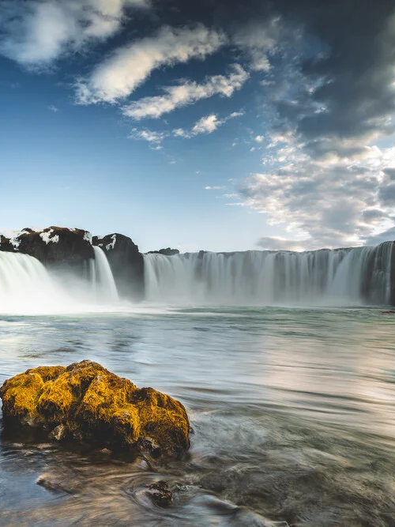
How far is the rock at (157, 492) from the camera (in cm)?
255.7
